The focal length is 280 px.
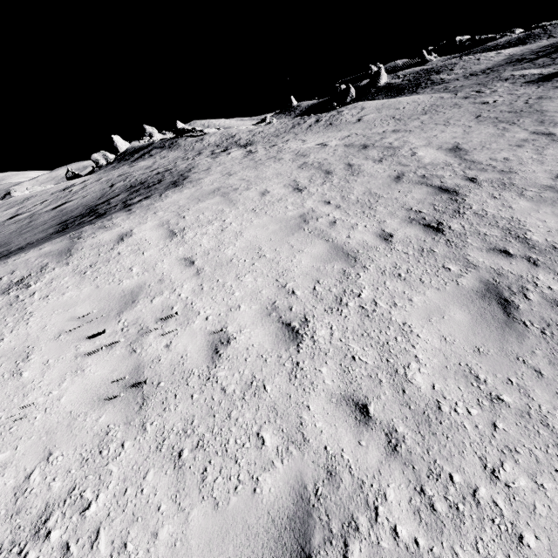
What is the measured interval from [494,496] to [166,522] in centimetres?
291

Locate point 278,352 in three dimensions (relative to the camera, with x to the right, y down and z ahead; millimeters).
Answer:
(-6, 1006, 3809)

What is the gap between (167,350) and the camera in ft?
13.3

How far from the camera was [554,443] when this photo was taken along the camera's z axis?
2.70 m

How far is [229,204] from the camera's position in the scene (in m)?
8.00

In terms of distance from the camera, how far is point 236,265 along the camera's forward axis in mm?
5559

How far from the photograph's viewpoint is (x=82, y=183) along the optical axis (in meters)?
20.7

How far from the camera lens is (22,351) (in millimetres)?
4023

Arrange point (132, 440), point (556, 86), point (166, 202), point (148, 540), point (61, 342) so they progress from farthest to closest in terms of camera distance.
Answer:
point (556, 86)
point (166, 202)
point (61, 342)
point (132, 440)
point (148, 540)

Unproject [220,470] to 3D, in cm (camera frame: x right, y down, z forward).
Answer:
(-58, 190, 277)

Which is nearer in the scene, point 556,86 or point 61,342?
point 61,342

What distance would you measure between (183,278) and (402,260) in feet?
13.6

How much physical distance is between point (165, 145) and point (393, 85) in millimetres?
43519

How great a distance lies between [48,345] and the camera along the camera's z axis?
4.11m

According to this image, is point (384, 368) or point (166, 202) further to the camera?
point (166, 202)

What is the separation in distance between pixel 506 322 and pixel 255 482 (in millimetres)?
3790

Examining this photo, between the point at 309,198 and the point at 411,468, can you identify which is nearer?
the point at 411,468

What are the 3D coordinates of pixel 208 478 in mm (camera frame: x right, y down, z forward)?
(-686, 1947, 2727)

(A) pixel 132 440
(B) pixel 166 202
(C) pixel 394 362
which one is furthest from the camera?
(B) pixel 166 202

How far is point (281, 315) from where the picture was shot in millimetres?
4359

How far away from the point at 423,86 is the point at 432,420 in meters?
49.8

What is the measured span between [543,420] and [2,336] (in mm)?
7073

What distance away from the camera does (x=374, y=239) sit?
232 inches
